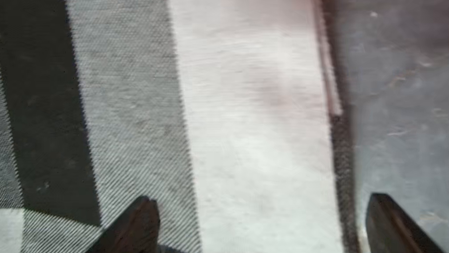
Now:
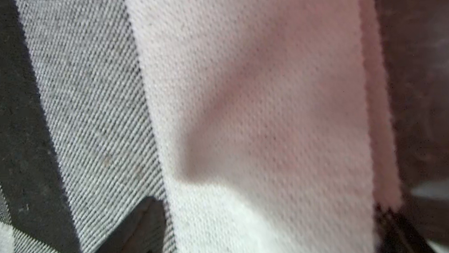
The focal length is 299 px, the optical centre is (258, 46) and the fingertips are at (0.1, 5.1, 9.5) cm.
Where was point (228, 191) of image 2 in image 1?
[233, 133]
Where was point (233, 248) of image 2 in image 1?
[236, 174]
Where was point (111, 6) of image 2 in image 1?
[156, 13]
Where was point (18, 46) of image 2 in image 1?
[64, 44]
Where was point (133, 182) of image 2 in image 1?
[160, 139]
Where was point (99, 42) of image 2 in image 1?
[143, 38]
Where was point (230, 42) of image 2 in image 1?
[242, 33]
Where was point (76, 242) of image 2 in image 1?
[95, 207]
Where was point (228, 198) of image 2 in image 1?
[235, 139]
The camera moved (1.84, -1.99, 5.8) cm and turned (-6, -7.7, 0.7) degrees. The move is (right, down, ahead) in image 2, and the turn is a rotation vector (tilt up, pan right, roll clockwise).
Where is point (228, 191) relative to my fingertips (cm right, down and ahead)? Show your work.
In image 1: (233, 133)
Lens distortion: small
With the camera's turn undone = (233, 133) rotated by (6, 7.7, -0.7) degrees = (274, 100)
Parallax in y = 100 - 191 = -91 px
Pixels from centre = 100 - 46 = 54 px
Depth = (focal length × move down - pixels from centre × move ahead) / parallax = (299 × (-1.99) - 54 × 5.8) / (-91) = (-595.01 - 313.2) / (-91) = -908.21 / (-91) = 10.0 cm
Right of the camera ≈ -1.0 cm
Down from the camera ≈ 4.5 cm
Offset = (right, down, depth) - fingertips = (-1.0, 4.5, 10.0) - (0.1, 5.1, 9.5) = (-1.1, -0.6, 0.5) cm
Between the fingers? maybe
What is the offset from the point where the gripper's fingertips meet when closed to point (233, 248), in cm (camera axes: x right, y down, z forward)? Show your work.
In image 1: (236, 174)
Lens distortion: small
With the camera's turn undone = (236, 174) rotated by (6, 7.7, -0.7) degrees = (278, 138)
Parallax in y = 138 - 248 = -110 px
Pixels from centre = 138 - 46 = 92 px
Depth = (focal length × move down - pixels from centre × move ahead) / parallax = (299 × (-1.99) - 92 × 5.8) / (-110) = (-595.01 - 533.6) / (-110) = -1128.61 / (-110) = 10.3 cm
Right of the camera ≈ -0.9 cm
Down from the camera ≈ 6.5 cm
Offset = (right, down, depth) - fingertips = (-0.9, 6.5, 10.3) - (0.1, 5.1, 9.5) = (-1.0, 1.4, 0.8) cm
Between the fingers? maybe
